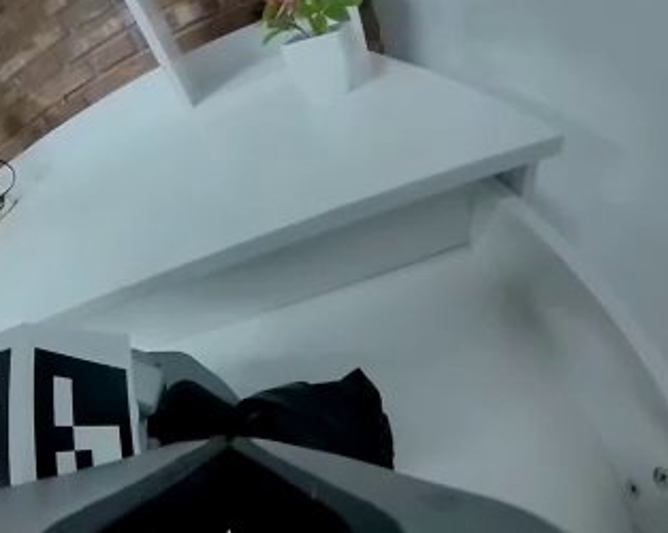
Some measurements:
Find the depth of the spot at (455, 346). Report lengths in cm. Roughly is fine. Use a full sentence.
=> The estimated depth of the spot at (455, 346) from the camera is 28 centimeters.
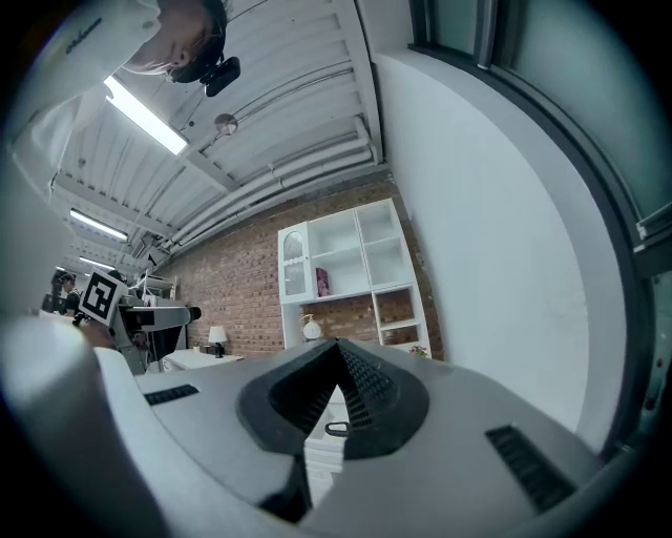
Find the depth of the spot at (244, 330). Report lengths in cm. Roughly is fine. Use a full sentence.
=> The estimated depth of the spot at (244, 330) from the camera is 166 centimeters.
